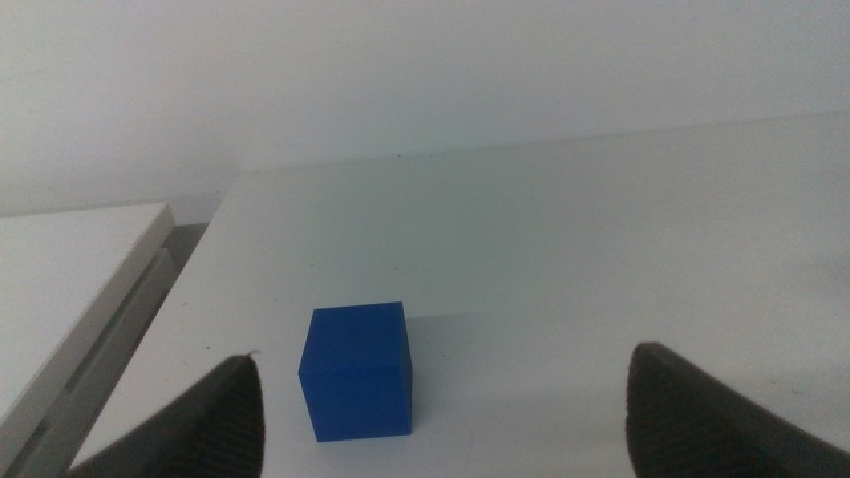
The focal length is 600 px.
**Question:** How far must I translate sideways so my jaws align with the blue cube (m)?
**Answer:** 0.037 m to the left

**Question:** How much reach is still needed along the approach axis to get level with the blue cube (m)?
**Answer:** around 0.146 m

